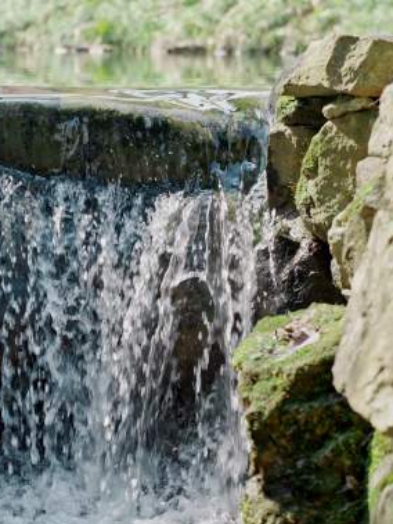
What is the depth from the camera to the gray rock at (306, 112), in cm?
460.2
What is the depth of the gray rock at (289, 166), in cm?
476.6
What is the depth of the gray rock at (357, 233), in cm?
353.7
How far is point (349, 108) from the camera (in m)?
4.270
